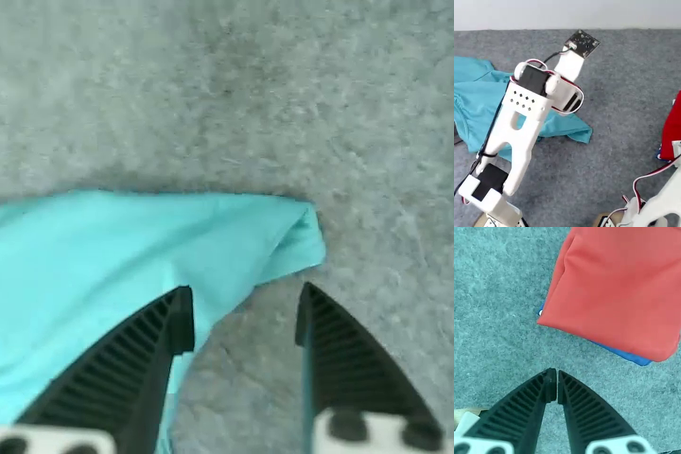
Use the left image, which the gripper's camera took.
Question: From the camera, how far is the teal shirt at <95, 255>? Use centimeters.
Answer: 26.2 centimeters

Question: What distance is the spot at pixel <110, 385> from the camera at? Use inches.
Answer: 3.6 inches

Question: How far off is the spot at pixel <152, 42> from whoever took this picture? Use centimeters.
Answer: 27.4 centimeters

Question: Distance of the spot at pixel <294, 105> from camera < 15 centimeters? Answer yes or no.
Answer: no

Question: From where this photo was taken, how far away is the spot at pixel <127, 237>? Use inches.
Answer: 10.3 inches

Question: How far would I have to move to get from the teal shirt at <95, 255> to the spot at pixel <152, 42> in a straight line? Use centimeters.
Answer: 14.0 centimeters

